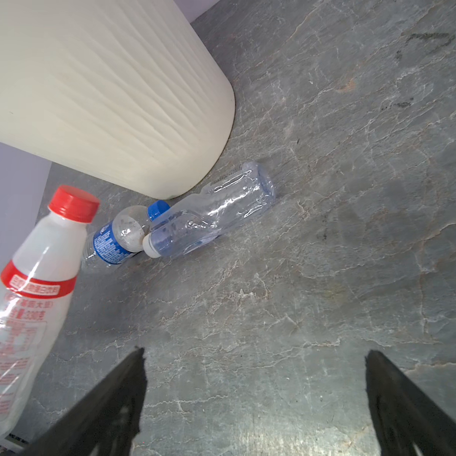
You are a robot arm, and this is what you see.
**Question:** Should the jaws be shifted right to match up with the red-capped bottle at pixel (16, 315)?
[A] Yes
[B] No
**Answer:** B

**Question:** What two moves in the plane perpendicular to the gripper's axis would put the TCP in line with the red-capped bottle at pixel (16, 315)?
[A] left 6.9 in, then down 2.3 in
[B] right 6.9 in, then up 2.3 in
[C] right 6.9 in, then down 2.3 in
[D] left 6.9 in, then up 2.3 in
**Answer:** A

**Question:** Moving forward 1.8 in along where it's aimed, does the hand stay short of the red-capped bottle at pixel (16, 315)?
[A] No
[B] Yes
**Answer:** B

